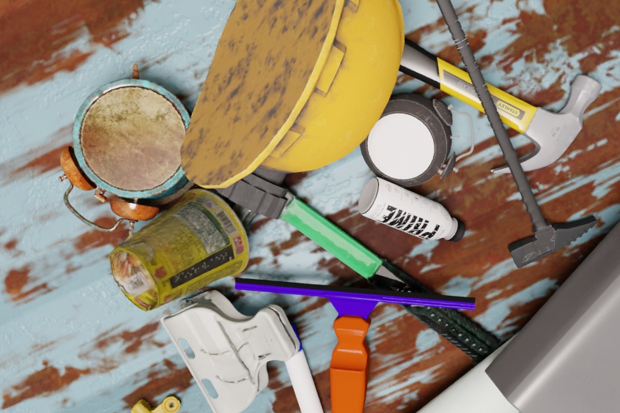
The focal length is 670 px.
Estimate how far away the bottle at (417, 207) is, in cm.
69.3
